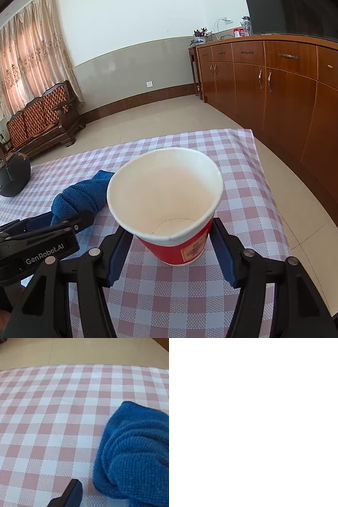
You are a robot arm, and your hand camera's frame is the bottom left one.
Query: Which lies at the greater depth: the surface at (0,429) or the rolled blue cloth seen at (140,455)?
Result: The surface at (0,429).
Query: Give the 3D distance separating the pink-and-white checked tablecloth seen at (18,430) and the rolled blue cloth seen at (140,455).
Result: Approximately 5.5 inches.
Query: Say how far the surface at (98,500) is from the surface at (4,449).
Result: Approximately 4.3 inches.
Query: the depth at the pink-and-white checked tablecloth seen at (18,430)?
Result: Approximately 6.9 inches.
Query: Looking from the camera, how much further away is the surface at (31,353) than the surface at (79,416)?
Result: Approximately 51.0 inches.
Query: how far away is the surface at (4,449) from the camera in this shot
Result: Approximately 6.3 inches.
